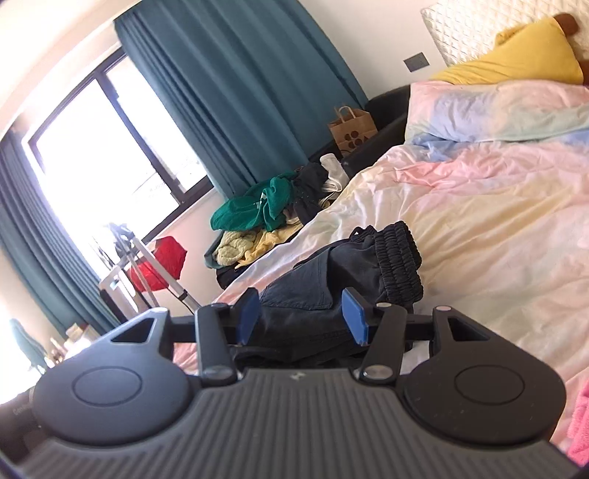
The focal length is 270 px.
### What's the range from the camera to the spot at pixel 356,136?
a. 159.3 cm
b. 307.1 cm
a

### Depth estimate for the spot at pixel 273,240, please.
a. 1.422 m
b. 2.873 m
a

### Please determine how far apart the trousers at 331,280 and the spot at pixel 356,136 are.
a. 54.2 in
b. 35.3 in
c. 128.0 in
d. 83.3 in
a

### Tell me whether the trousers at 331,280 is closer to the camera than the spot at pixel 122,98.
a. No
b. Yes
b

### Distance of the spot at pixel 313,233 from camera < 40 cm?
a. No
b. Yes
a

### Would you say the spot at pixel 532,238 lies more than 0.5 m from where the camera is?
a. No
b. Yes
a

